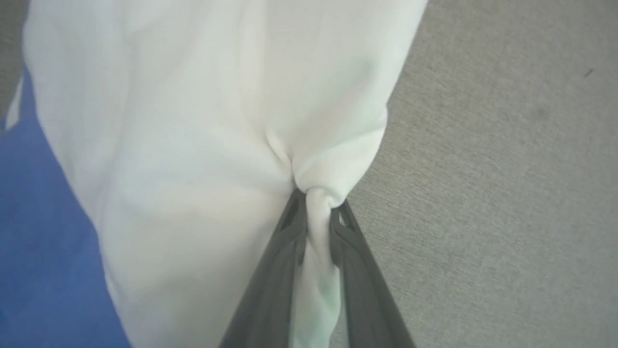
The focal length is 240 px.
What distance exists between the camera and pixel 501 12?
0.15 m

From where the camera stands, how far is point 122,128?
11.7 cm

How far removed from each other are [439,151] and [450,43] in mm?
67

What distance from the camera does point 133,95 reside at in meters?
0.12

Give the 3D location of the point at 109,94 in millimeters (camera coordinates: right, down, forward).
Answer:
(-103, -41, 119)

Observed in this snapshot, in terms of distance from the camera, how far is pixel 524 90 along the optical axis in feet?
0.49

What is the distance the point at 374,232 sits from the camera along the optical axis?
0.455 feet

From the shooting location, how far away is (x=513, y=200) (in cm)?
15.1

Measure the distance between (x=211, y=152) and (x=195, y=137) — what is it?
11 millimetres

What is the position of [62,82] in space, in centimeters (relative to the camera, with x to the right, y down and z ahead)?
(-12.4, -4.6, 11.3)

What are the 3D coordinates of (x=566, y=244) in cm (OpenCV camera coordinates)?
(18.3, 5.0, 16.1)

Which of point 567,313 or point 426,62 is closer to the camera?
point 426,62

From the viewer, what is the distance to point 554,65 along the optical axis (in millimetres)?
156

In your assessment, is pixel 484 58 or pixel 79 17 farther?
pixel 484 58

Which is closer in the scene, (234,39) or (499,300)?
(234,39)

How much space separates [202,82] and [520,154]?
197 millimetres

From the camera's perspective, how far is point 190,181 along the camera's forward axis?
12.1 centimetres

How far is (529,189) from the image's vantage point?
0.15m

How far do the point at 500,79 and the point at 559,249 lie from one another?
12.6cm

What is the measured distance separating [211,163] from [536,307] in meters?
0.23

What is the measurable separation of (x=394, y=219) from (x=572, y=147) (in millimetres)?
143
